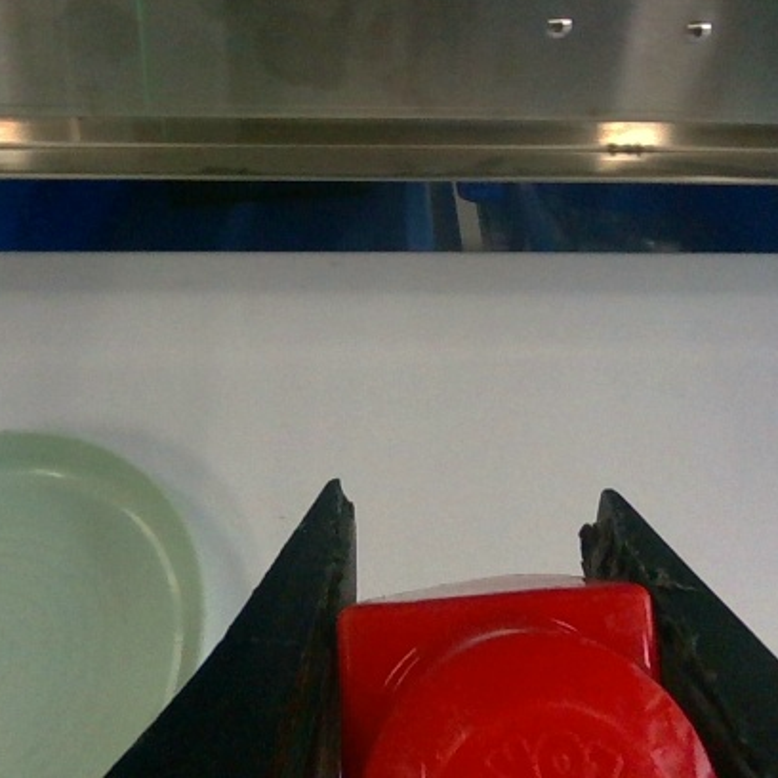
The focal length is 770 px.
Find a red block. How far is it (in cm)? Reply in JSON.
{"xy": [515, 677], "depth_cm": 6.5}
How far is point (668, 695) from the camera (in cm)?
6.4
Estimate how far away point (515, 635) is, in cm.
7.1
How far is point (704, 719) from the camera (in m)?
0.066
